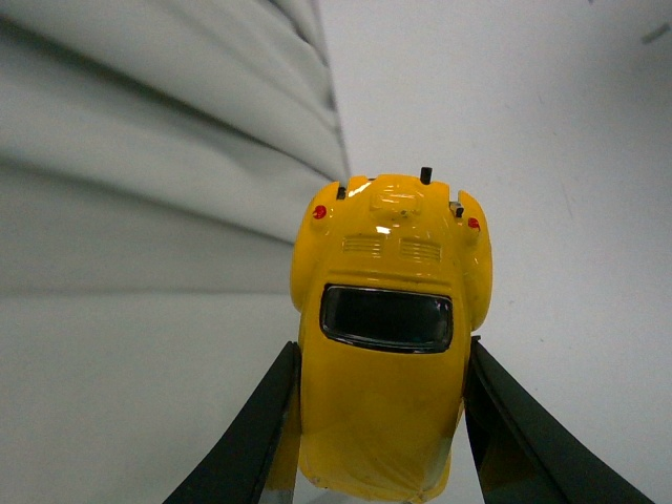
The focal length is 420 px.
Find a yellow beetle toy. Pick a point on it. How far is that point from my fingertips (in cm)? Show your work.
Where the fingertips would meet: at (372, 346), depth ≈ 10.2 cm
Yellow beetle toy: at (383, 348), depth ≈ 8.1 cm
Forward = object depth − fingertip depth = 8.1 − 10.2 = -2.1 cm
Right of the fingertips ≈ 0.0 cm
Down from the fingertips ≈ -0.4 cm
Total distance = √(forward² + right² + down²) = √((-2.1)² + 0.0² + (-0.4)²) = 2.1 cm
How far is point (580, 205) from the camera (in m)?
0.283
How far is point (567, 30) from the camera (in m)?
0.297
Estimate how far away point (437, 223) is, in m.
0.088
